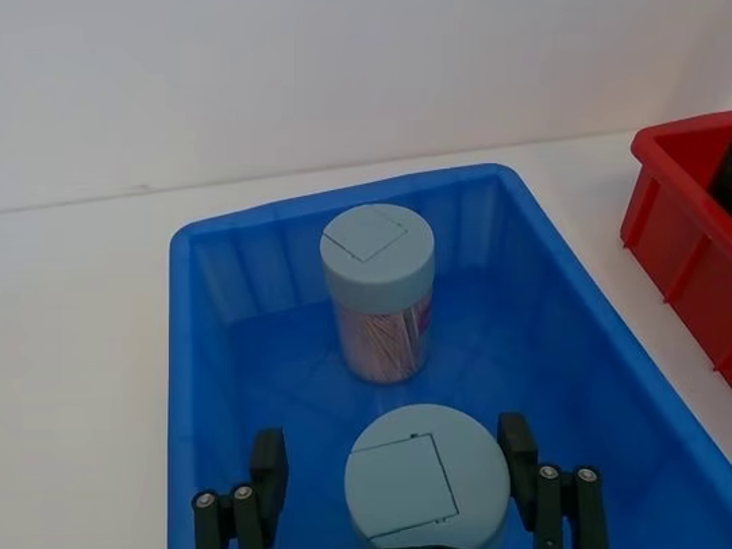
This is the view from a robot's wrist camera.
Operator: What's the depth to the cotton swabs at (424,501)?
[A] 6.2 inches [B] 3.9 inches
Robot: A
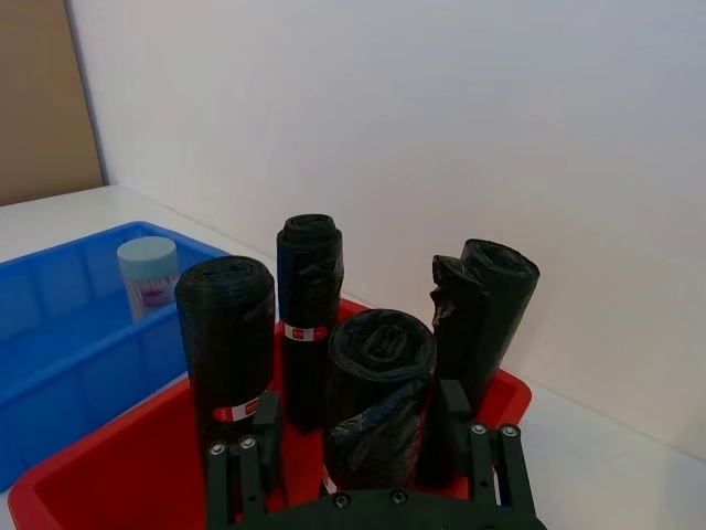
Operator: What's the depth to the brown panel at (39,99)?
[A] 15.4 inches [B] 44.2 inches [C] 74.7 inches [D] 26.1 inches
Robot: D
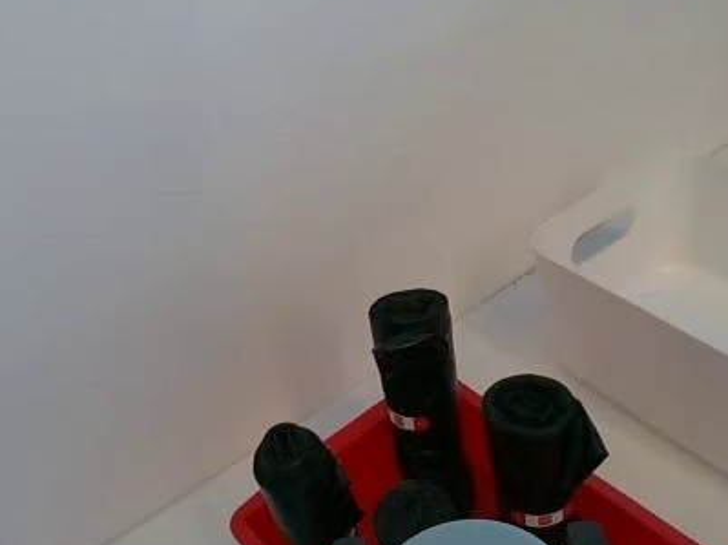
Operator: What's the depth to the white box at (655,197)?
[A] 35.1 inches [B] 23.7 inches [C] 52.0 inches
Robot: B
